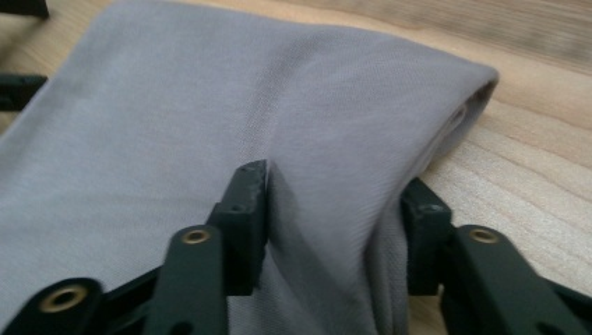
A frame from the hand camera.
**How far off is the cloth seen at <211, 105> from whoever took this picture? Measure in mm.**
132

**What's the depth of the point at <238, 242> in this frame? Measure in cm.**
7.4

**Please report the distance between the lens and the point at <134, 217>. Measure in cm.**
12.3

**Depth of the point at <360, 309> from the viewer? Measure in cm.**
7.6

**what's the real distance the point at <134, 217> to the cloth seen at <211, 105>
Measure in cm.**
5.6

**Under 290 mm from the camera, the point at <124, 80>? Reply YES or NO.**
YES

